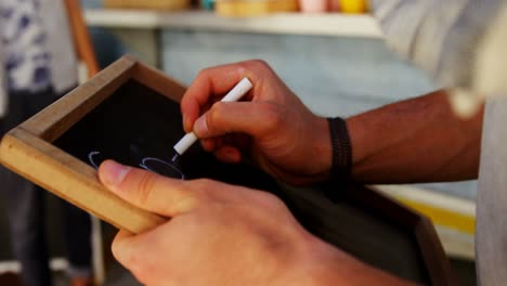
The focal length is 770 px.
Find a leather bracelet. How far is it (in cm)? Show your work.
Pixel: (340, 151)
Edges: (338, 117), (342, 183)
Size in pixels = sqrt((342 - 338)**2 + (183 - 117)**2) = 66 px
Actual size ~ 5.8 cm
Depth = focal length * actual size / size in pixels = 770 * 5.8 / 66 = 67.7 cm
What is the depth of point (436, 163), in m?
0.691
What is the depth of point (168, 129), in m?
0.628
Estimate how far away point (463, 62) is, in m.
0.545
